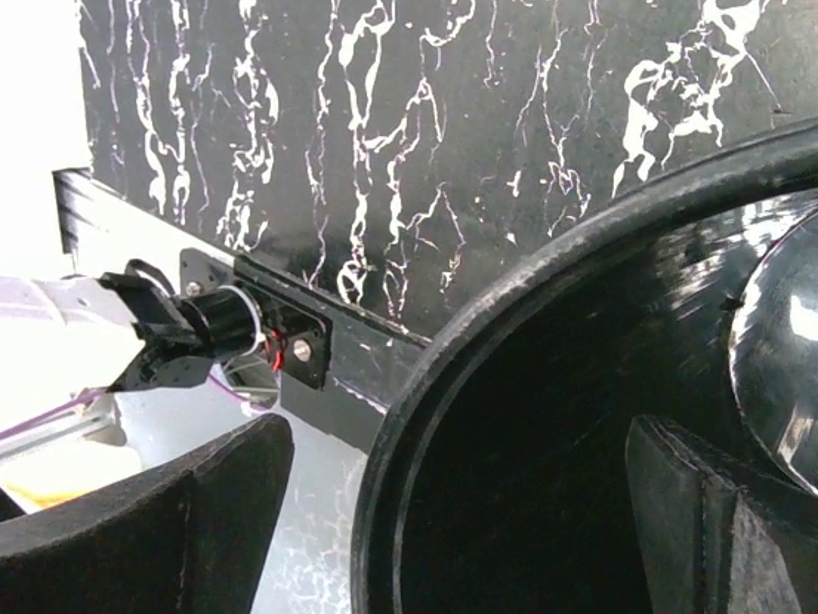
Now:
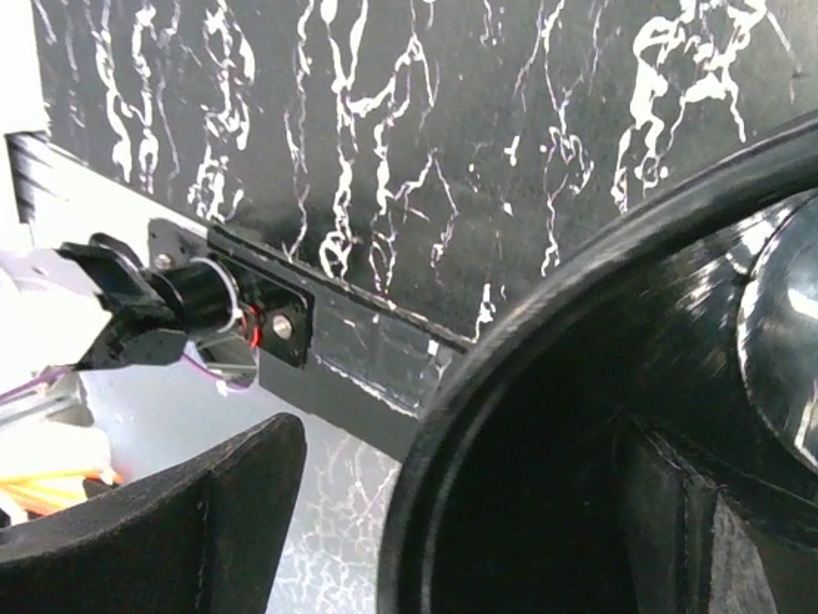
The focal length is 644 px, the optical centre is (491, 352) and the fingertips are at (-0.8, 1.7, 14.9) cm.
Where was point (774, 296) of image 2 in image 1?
[763, 319]
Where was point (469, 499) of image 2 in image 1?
[435, 498]
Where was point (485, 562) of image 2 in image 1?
[455, 553]
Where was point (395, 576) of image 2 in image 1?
[365, 564]
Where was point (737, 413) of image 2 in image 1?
[731, 432]
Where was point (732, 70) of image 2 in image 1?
[717, 106]
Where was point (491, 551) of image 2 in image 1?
[461, 543]
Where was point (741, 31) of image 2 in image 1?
[724, 71]
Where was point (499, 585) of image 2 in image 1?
[469, 575]
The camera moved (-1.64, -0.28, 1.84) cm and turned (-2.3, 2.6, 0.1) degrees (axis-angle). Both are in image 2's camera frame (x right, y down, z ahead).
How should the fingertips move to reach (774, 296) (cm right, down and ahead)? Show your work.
In image 1: (763, 319)
Lens distortion: small
Without the rotation = (763, 319) rotated by (2.3, -2.6, -0.1) degrees = (730, 293)
Shift in x = 730 - 774 = -44 px
Pixels from centre = 730 - 491 = 239 px
Depth = (focal length * move right - pixels from centre * move ahead) / shift = (644 * (-1.64) - 239 * 1.84) / (-44) = (-1056.16 - 439.76) / (-44) = -1495.92 / (-44) = 34.0 cm
Right of the camera = (x - centre x) * depth / focal length = (774 - 491) * 34.0 / 644 = 14.9 cm
Down from the camera = (y - centre y) * depth / focal length = (296 - 352) * 34.0 / 644 = -3.0 cm
Offset = (right, down, depth) - fingertips = (14.9, -3.0, 34.0) - (-0.8, 1.7, 14.9) = (15.7, -4.7, 19.1) cm
If I closed now, would that point be between the fingertips? no
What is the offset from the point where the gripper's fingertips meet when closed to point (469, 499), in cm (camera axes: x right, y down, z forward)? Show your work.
In image 1: (435, 498)
Lens distortion: small
Without the rotation = (435, 498) rotated by (2.3, -2.6, -0.1) degrees = (406, 472)
Shift in x = 406 - 469 = -63 px
Pixels from centre = 406 - 491 = -85 px
Depth = (focal length * move right - pixels from centre * move ahead) / shift = (644 * (-1.64) - (-85) * 1.84) / (-63) = (-1056.16 - (-156.4)) / (-63) = -899.76 / (-63) = 14.3 cm
Right of the camera = (x - centre x) * depth / focal length = (469 - 491) * 14.3 / 644 = -0.5 cm
Down from the camera = (y - centre y) * depth / focal length = (499 - 352) * 14.3 / 644 = 3.3 cm
Offset = (right, down, depth) - fingertips = (-0.5, 3.3, 14.3) - (-0.8, 1.7, 14.9) = (0.3, 1.6, -0.6) cm
If I closed now, would that point be between the fingertips? yes
